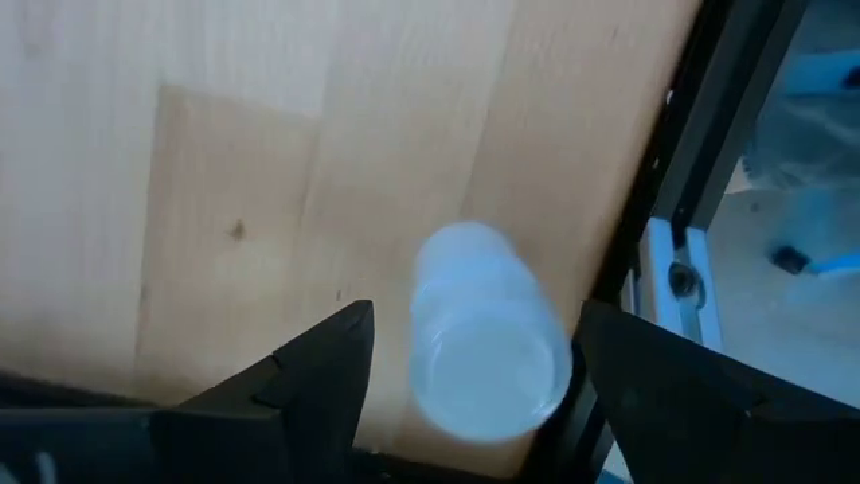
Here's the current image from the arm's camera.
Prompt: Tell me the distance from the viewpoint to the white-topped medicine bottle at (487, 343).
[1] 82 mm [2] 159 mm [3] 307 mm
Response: 1

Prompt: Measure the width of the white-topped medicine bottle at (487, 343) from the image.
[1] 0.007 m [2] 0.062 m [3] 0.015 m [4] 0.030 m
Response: 4

